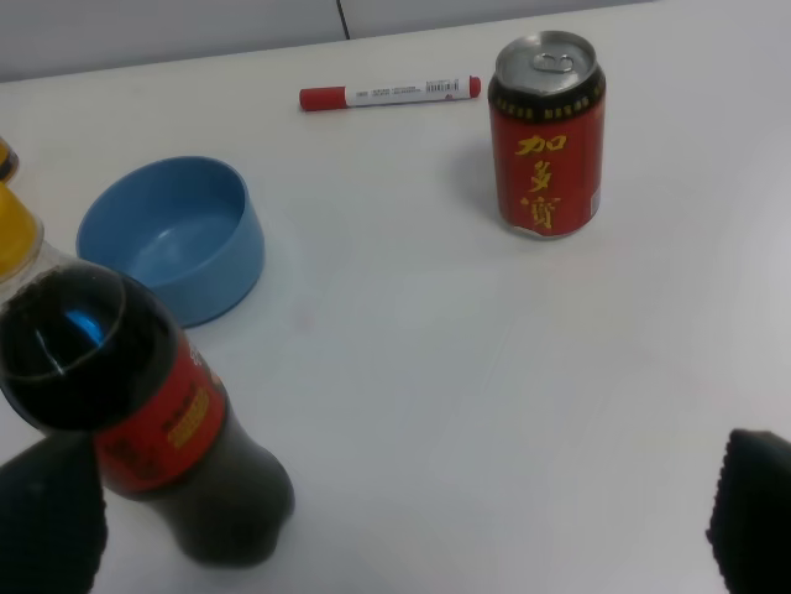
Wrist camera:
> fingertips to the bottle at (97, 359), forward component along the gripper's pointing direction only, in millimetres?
121 mm
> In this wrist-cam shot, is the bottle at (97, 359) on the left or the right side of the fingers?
left
